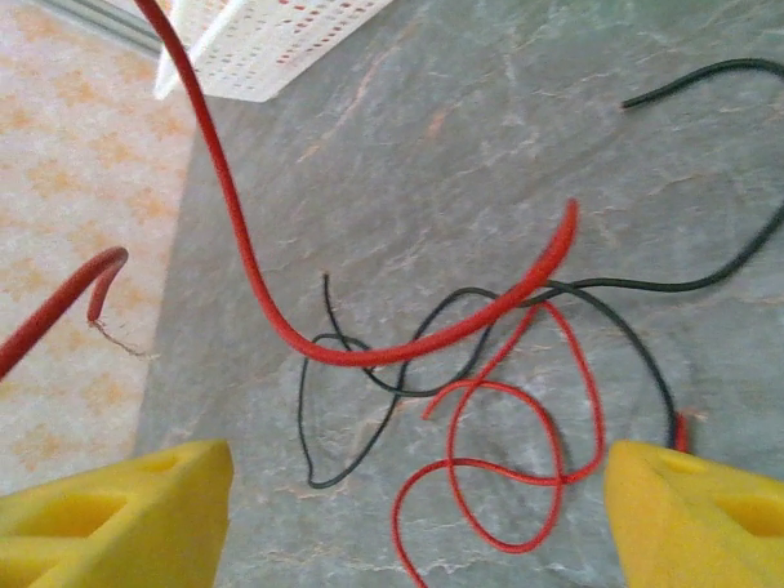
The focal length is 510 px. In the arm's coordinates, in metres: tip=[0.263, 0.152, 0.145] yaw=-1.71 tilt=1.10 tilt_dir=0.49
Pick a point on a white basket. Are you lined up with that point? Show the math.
White basket: at (253, 27)
Going straight down, the gripper lands at: (700, 461)
Gap right in the image ≈ -0.236 m
Gap up in the image ≈ 0.315 m
Image right, in the arm's axes = (cos(yaw), sin(yaw)) = (cos(-1.71), sin(-1.71)) = (-0.139, -0.990)
Image up, in the arm's axes = (-sin(yaw), cos(yaw)) = (0.990, -0.139)
Move = gap right * image right + gap up * image up = -0.236 * (-0.139, -0.990) + 0.315 * (0.990, -0.139) = (0.345, 0.190) m
New position = tip + move = (0.263, 0.152) + (0.345, 0.190) = (0.608, 0.342) m
Distance to move = sqrt(0.345^2 + 0.190^2) = 0.394 m
Lined up (within 0.02 m)? 0.394 >= 0.02, so no
